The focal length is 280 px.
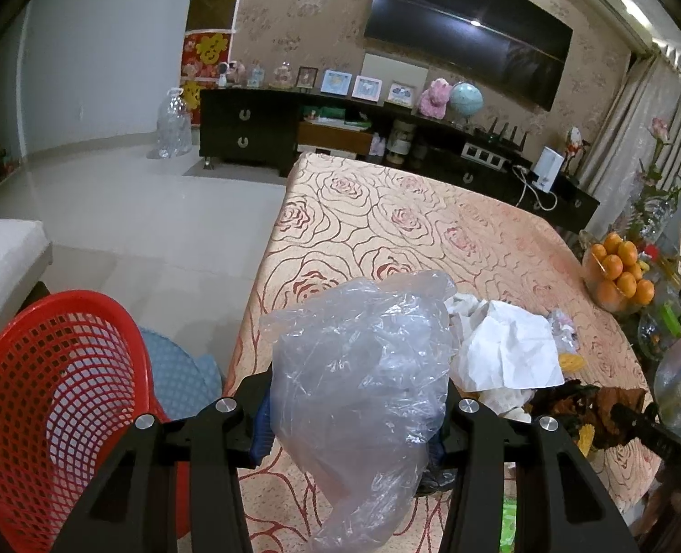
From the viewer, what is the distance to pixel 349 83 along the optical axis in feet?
3.609

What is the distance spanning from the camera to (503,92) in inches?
50.58

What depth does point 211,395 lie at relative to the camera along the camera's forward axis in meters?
0.288

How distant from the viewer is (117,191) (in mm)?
1065

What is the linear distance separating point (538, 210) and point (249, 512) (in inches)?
68.42

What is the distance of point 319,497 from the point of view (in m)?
0.144

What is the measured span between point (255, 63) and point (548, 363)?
6.112ft

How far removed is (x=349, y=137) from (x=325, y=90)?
0.880 ft

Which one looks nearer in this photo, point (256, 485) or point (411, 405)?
point (411, 405)

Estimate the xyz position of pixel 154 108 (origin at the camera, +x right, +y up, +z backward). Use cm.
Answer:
(-131.6, 119.4, -140.1)

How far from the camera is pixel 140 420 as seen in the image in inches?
2.38

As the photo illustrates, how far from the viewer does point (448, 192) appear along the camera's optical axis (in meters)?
0.561

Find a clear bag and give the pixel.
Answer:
(359, 382)

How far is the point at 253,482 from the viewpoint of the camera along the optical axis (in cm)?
14.3

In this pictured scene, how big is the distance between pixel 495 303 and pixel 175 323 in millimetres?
736

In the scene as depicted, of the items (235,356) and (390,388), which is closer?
(390,388)

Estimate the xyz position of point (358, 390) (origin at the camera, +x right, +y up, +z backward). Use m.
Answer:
(0.005, -0.032, -0.075)

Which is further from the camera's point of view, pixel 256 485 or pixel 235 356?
pixel 235 356
